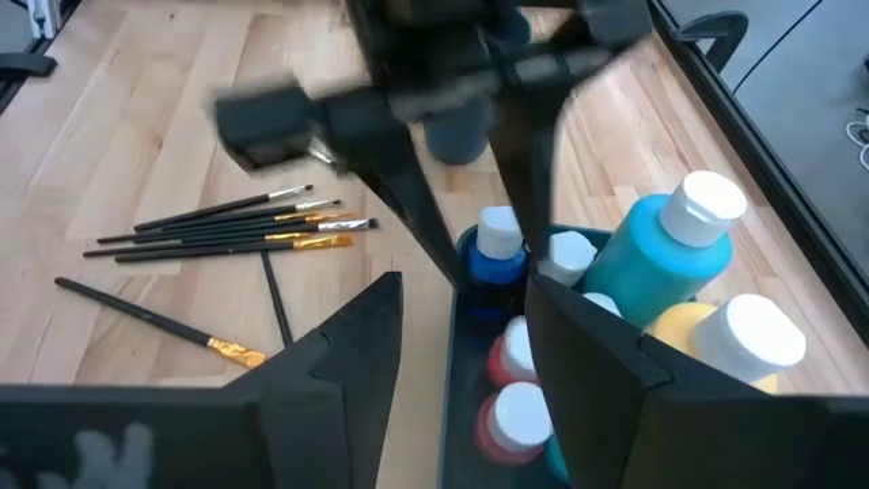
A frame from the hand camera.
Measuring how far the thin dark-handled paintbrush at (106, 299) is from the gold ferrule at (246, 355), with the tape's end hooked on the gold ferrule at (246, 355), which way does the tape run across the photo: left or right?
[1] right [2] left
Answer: 2
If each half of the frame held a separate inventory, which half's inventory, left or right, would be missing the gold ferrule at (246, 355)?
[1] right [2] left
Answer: 1
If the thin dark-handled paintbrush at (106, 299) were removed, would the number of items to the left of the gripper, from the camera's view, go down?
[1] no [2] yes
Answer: 2
